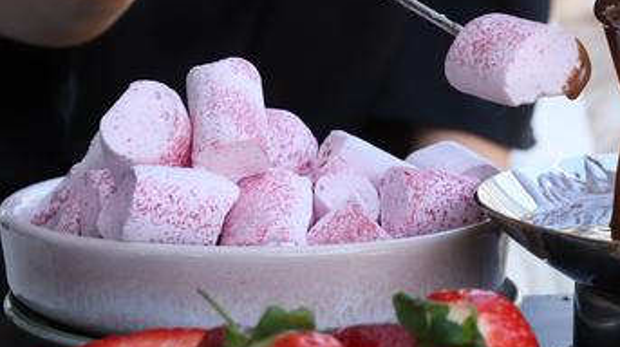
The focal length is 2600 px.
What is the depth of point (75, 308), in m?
0.844
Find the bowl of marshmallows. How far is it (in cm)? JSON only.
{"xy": [241, 217], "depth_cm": 84.4}
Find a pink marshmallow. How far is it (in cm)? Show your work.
Position in the image: (516, 60)
Endpoints: (447, 56), (588, 65)
Size in pixels = sqrt((588 - 447)^2 + (65 - 56)^2) = 141 px
Actual size ≈ 4.8 cm
Depth = focal length * actual size / size in pixels = 2600 * 4.8 / 141 = 88.5 cm
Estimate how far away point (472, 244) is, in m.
0.856
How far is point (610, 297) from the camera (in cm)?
81.7
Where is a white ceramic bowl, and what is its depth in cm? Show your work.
Position in the image: (226, 275)
Endpoints: (9, 275), (501, 275)
Size in pixels = 501 - 9 = 492 px
Actual size ≈ 15.7 cm
Depth = focal length * actual size / size in pixels = 2600 * 15.7 / 492 = 83.0 cm
